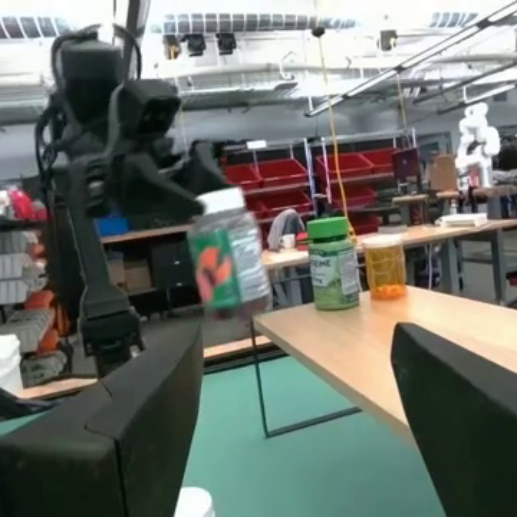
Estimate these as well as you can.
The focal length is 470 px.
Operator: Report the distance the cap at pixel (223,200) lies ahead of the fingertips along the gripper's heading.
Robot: 0.306 m
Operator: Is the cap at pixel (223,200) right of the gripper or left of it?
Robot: Left
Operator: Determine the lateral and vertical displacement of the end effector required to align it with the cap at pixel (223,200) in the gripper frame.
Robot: 0.037 m left, then 0.038 m down
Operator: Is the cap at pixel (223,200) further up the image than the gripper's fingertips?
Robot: Yes
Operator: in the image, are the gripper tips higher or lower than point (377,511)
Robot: Higher
